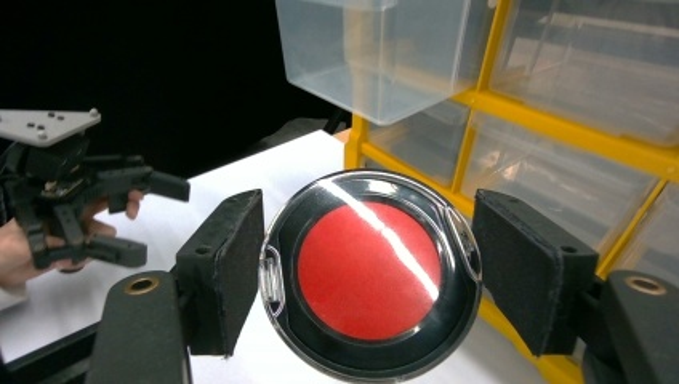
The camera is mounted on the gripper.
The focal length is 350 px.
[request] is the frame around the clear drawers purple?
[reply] no, the frame around the clear drawers is yellow.
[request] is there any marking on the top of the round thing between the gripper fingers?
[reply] yes, it has a big red circle in the middle with a shiny streak of light across it.
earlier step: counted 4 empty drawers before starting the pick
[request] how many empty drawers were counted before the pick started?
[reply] 4 drawers
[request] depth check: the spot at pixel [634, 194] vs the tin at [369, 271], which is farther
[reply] The spot at pixel [634, 194]
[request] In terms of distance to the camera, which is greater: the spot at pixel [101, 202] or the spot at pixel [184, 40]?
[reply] The spot at pixel [184, 40]
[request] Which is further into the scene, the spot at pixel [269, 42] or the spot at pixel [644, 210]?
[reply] The spot at pixel [269, 42]
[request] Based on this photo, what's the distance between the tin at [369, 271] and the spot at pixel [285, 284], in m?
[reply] 0.02 metres
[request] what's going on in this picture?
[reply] a gripper is around a round object with clasps near a set of clear plastic drawers, while a hand with another gripper shows at the left.
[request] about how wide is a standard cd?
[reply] a standard cd is about 12 centimetres across.
